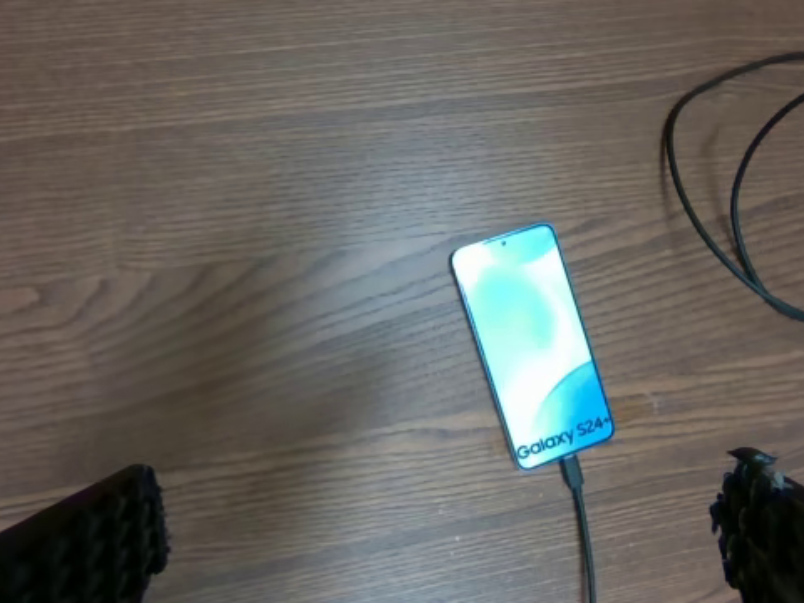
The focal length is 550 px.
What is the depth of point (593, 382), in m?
0.378
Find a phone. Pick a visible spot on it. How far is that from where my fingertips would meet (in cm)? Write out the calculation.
Where the fingertips would meet: pixel (419, 495), depth ≈ 9.5 cm
Phone: pixel (511, 275), depth ≈ 36.9 cm
Ahead = object depth - fingertip depth = 36.9 - 9.5 = 27.4 cm
Right of the fingertips ≈ 5.9 cm
Down from the fingertips ≈ -5.2 cm
Distance = sqrt(ahead^2 + right^2 + down^2) = sqrt(27.4^2 + 5.9^2 + (-5.2)^2) = 28.5 cm
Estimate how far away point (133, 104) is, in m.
0.336
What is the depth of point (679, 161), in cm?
40.2
